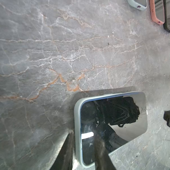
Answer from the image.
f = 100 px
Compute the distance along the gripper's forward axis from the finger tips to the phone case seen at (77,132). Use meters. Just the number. 0.012
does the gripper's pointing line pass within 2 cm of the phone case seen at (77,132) Yes.
